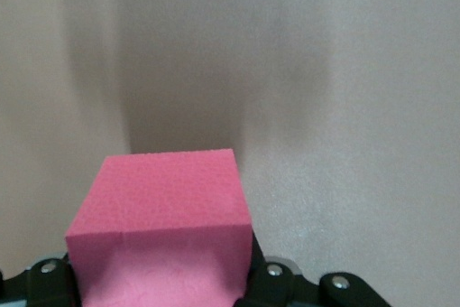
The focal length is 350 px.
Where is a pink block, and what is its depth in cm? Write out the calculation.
Location: (159, 237)
Edges: (66, 238), (251, 238)
Span in pixels = 251 - 66 = 185 px
Actual span: about 6.0 cm
Distance from the camera = focal length * actual span / span in pixels = 350 * 6.0 / 185 = 11.4 cm
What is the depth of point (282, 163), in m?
0.20
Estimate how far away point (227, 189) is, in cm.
13.4
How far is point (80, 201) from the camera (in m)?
0.23
